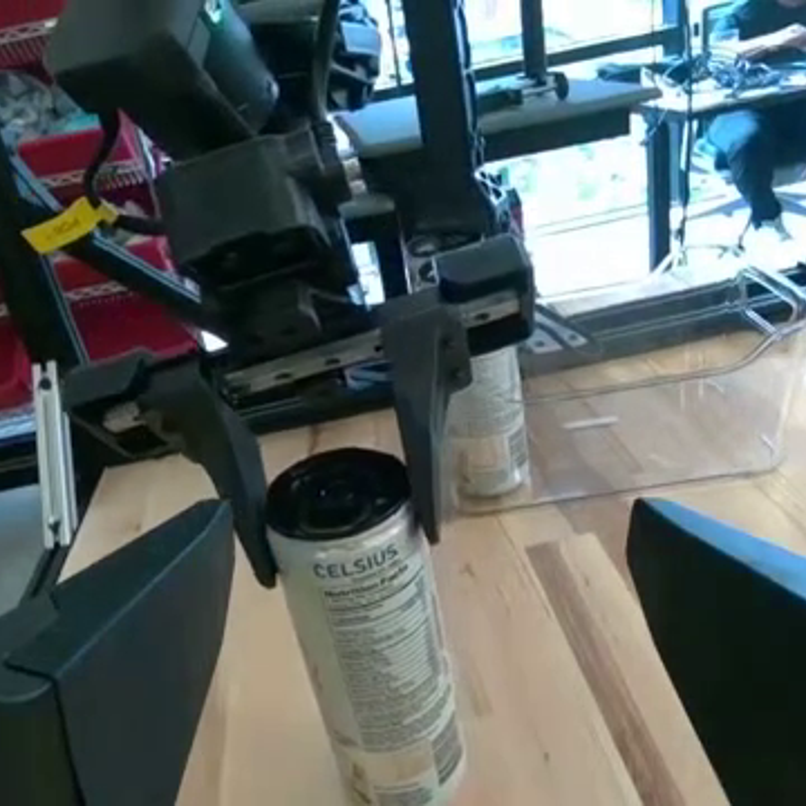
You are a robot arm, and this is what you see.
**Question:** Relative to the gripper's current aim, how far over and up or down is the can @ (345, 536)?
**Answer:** Needs 0.8 inches left and 2.7 inches down to point at the can @ (345, 536).

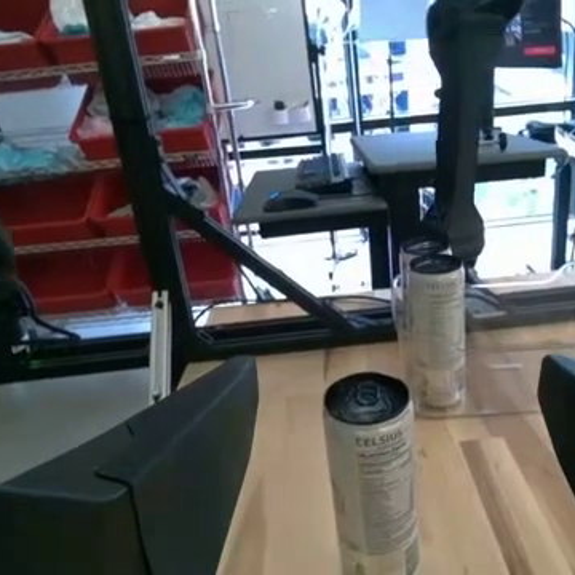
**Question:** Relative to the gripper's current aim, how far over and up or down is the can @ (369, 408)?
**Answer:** Needs 0.1 inches left and 4.8 inches down to point at the can @ (369, 408).

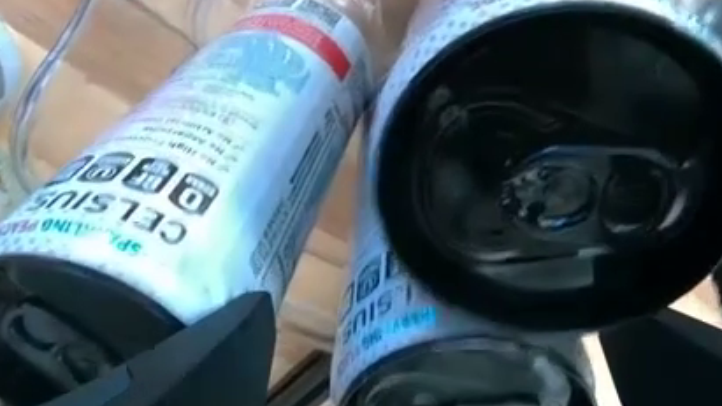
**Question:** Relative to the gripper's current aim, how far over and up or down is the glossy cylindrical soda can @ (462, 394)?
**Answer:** Needs 0.1 inches right and 0.6 inches down to point at the glossy cylindrical soda can @ (462, 394).

